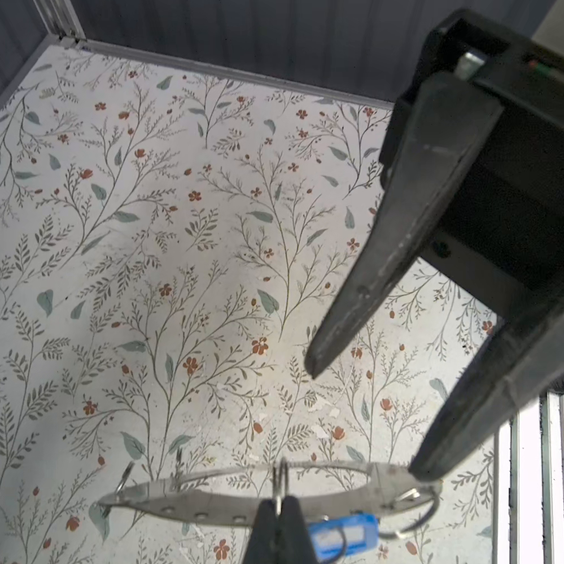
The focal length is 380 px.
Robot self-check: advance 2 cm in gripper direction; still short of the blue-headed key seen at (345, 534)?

no

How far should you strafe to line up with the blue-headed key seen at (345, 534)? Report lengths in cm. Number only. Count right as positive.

+2.0

